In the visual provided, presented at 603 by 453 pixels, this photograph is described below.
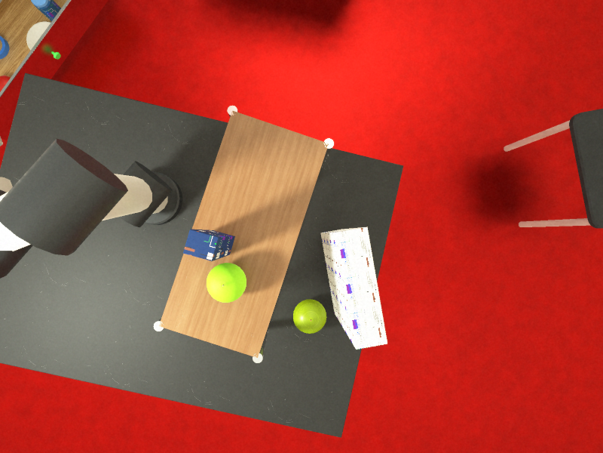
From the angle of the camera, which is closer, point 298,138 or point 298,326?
point 298,138

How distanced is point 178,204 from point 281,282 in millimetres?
375

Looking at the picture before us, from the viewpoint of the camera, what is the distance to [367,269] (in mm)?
664

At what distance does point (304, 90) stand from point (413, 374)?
57.82 inches

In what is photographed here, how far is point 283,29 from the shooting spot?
182.7 centimetres

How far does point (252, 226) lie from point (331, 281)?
289 mm

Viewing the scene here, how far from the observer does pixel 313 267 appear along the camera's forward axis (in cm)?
96.5

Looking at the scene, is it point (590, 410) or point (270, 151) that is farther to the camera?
point (590, 410)

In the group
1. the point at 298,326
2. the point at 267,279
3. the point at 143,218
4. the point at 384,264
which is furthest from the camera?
the point at 384,264

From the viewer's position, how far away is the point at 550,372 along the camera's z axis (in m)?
1.846

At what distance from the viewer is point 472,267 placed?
1841 millimetres

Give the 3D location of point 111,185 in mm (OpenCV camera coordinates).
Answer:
(-230, -50, 454)

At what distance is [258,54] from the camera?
1.820m

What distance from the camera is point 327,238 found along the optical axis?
2.699 ft

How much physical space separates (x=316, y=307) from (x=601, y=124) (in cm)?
132.6

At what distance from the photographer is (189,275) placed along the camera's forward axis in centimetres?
70.3

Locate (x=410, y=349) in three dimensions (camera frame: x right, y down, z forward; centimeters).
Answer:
(52.7, 59.6, 182.1)
